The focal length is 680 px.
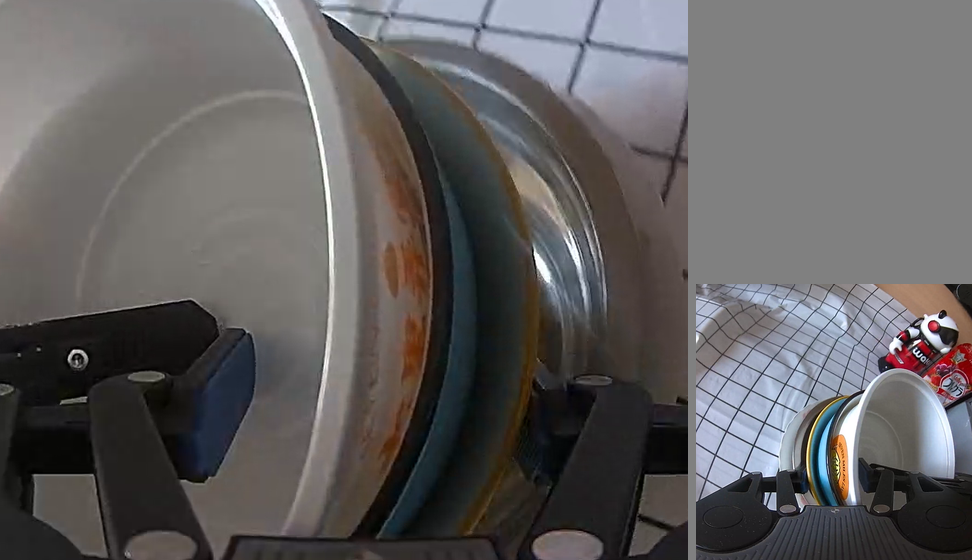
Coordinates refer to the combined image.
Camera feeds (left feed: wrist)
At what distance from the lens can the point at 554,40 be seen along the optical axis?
0.839 feet

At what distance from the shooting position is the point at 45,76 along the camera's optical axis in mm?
138

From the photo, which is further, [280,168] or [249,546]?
[280,168]

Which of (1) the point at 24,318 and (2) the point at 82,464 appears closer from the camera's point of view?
(2) the point at 82,464

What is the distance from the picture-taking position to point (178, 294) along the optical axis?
0.516 ft

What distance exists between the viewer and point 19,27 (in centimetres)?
12.8

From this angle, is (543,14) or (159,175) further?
(543,14)

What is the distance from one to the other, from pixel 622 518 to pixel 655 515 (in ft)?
0.516

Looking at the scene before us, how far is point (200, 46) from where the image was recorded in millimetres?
133

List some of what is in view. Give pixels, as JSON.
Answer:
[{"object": "steel bowl", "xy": [558, 226]}]

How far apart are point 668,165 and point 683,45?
50 mm

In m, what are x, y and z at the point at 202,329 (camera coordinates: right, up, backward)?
(-0.031, -0.011, -0.149)

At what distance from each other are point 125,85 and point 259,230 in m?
0.044

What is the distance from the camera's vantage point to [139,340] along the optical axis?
0.145m

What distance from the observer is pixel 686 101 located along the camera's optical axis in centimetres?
22.2

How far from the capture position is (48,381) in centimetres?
13.6

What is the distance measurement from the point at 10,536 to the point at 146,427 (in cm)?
2.8

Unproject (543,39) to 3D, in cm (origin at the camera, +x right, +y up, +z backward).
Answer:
(8.0, 9.5, -25.8)
